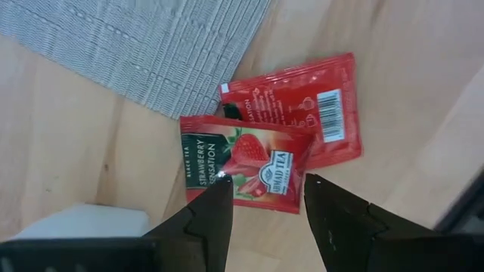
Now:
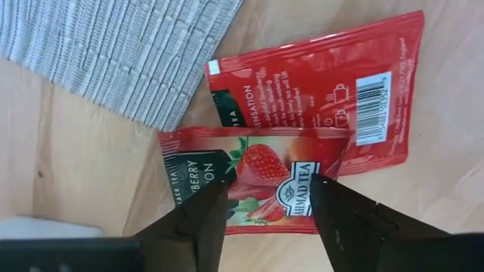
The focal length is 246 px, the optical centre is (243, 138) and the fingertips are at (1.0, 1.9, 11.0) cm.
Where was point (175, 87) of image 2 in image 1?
[207, 96]
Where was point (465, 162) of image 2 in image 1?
[408, 157]
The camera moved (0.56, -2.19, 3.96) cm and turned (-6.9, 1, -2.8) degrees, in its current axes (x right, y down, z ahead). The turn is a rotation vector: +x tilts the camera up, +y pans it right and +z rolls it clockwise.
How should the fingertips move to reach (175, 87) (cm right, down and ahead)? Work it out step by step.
In image 1: (207, 96)
Lens distortion: small
Without the rotation = (207, 96) rotated by (6.9, -1, 2.8) degrees = (204, 63)
Disparity in x = 204 - 175 = 29 px
Pixels from centre = 204 - 243 = -39 px
Depth = (focal length * move right - pixels from centre * move ahead) / disparity = (246 * 0.56 - (-39) * 3.96) / 29 = (137.76 - (-154.44)) / 29 = 292.2 / 29 = 10.1 cm
Right of the camera = (x - centre x) * depth / focal length = (175 - 243) * 10.1 / 246 = -2.8 cm
Down from the camera = (y - centre y) * depth / focal length = (87 - 138) * 10.1 / 246 = -2.1 cm
Offset = (right, down, depth) - fingertips = (-2.8, -2.1, 10.1) - (1.0, 1.9, 11.0) = (-3.8, -4.0, -0.9) cm
Between the fingers? no
